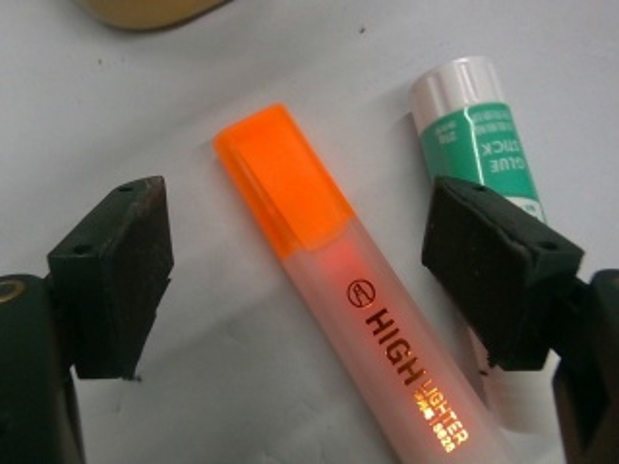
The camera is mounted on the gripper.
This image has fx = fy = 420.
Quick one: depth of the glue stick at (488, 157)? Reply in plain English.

The estimated depth of the glue stick at (488, 157) from the camera is 111 mm.

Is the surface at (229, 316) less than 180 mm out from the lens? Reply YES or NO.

YES

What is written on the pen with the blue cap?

The cap is orange; it says "HIGHLIGHTER".

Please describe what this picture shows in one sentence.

A highlighter and a glue stick lie on a pale surface between two dark gripper fingers, with part of a tan object at the top edge.

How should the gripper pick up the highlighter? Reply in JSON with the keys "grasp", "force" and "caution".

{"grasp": "close the fingers across the narrow width of the barrel", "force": "gentle but firm", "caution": "avoid pulling on the cap or bumping the item beside it"}

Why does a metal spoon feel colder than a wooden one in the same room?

Metal conducts heat away from your hand faster than wood does.

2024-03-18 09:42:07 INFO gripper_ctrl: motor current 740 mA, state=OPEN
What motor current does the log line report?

740 mA

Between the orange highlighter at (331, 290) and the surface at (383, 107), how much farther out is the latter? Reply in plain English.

Taking the orange highlighter at (331, 290) as the reference, the surface at (383, 107) is farther away by 30 mm.

